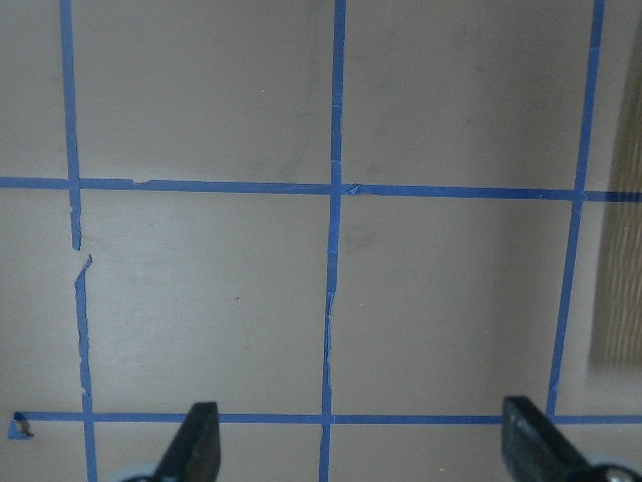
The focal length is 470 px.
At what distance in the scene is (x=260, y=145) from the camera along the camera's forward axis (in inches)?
17.31

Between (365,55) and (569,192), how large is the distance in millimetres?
239

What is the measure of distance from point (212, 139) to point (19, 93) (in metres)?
0.177

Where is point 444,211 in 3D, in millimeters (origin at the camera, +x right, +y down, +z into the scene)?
(120, -29, 458)

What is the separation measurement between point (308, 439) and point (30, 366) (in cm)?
29.5

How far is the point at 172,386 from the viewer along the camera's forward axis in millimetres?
481

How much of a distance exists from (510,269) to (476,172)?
0.346 feet

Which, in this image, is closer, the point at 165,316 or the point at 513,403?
the point at 513,403

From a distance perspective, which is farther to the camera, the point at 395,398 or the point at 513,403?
the point at 395,398

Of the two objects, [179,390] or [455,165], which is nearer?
[455,165]

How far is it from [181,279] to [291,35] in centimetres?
25.3

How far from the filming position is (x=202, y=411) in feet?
0.451

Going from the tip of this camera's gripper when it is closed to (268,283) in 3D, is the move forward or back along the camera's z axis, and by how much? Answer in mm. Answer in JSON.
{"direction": "forward", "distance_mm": 305}

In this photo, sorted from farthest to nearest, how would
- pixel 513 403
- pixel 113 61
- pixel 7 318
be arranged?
pixel 7 318
pixel 113 61
pixel 513 403

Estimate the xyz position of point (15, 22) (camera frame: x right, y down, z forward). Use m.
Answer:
(-0.273, -0.194, 0.411)

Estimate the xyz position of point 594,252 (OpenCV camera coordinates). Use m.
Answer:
(0.275, 0.012, 0.472)

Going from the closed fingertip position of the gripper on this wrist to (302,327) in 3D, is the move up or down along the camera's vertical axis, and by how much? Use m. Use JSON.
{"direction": "down", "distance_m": 0.031}

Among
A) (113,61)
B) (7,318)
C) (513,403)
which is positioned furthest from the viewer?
(7,318)

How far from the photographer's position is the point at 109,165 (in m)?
0.437

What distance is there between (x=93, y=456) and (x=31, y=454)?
0.065 metres

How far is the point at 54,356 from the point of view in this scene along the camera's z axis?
47.0cm

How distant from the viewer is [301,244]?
0.459m

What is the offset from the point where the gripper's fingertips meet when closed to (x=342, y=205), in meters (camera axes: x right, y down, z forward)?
(0.007, -0.092, 0.293)

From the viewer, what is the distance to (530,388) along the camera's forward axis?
0.498 metres

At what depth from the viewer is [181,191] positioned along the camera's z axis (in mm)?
445

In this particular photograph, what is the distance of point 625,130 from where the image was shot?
450 millimetres

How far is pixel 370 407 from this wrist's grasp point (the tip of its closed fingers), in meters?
0.357
